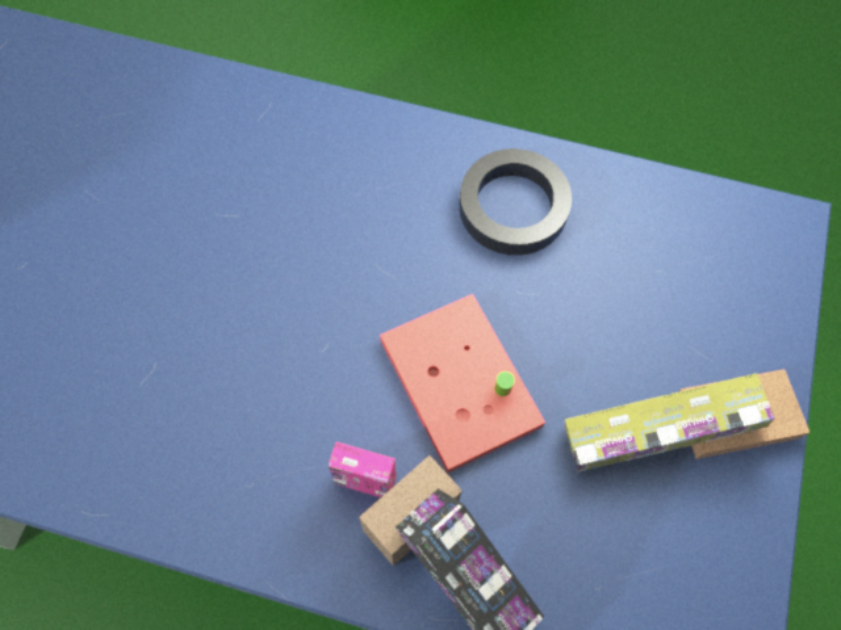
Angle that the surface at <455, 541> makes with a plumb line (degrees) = 54 degrees
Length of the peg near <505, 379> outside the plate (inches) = 1 inch
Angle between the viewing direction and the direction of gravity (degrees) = 24 degrees
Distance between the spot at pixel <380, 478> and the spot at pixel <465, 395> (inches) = 5 inches
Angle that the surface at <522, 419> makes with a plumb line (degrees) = 90 degrees
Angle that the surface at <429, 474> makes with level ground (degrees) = 0 degrees
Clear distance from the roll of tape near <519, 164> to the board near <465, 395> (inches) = 2 inches
